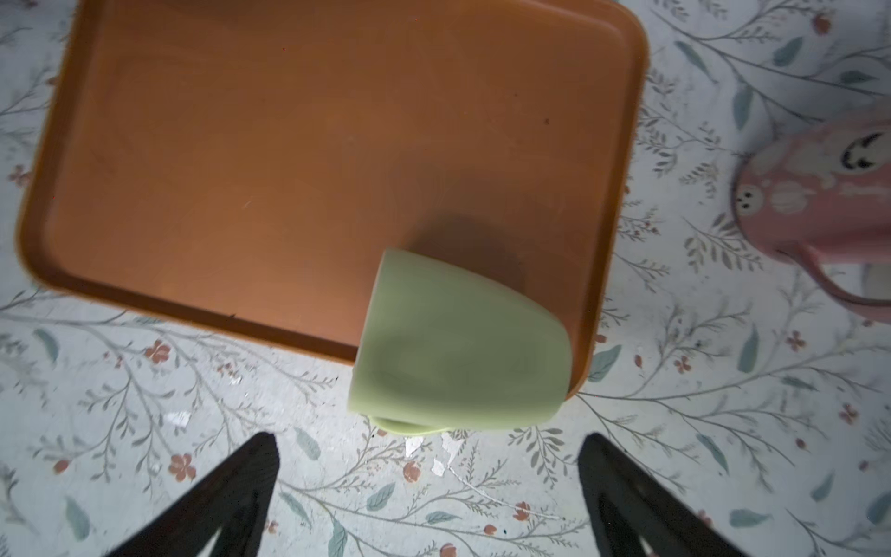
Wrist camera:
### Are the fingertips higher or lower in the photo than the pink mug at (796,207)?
lower

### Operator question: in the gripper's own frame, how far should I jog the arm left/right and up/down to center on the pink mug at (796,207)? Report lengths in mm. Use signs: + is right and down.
(+220, -37)

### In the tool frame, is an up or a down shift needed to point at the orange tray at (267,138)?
up

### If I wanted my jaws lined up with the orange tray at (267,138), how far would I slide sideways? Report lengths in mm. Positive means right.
-116

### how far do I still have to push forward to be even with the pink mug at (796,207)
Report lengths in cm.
12.5

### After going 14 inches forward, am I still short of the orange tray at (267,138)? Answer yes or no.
no

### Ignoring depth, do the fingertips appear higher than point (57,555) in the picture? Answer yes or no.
yes

